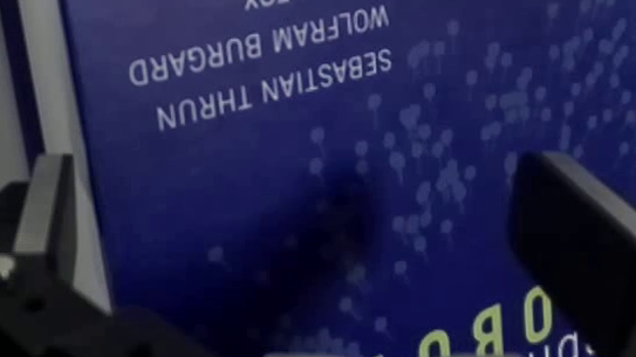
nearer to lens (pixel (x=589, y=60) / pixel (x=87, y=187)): pixel (x=87, y=187)
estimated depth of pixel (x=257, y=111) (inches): 6
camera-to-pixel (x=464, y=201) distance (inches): 8
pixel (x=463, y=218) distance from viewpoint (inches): 8
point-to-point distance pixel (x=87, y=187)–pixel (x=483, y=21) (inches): 4
